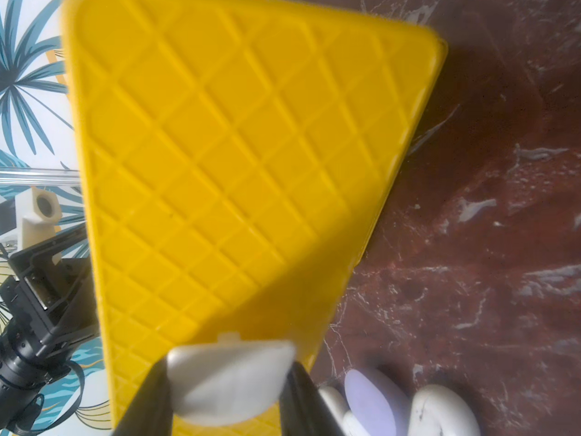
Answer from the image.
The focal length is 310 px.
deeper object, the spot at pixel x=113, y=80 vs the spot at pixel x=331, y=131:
The spot at pixel x=331, y=131.
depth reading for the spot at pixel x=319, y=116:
66 millimeters.
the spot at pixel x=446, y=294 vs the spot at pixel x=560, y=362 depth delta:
53 millimeters.
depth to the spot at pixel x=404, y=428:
263 millimeters.
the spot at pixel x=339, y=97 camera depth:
65 millimeters.
